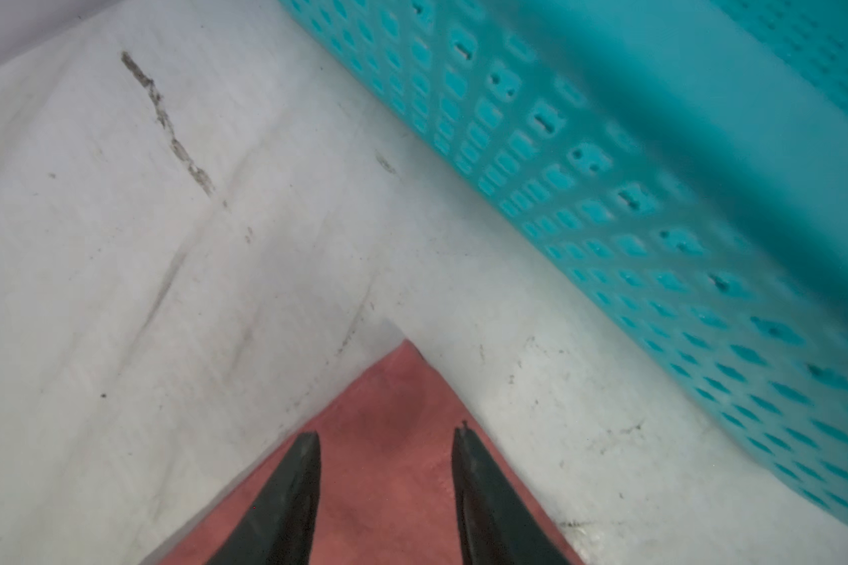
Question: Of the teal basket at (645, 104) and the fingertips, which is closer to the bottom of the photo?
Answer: The fingertips.

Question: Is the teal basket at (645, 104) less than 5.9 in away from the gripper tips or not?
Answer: Yes.

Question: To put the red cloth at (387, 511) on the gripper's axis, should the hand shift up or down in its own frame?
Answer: Down.

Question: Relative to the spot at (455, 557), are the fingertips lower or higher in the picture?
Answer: Higher.

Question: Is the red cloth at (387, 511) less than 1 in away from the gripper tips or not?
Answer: No.

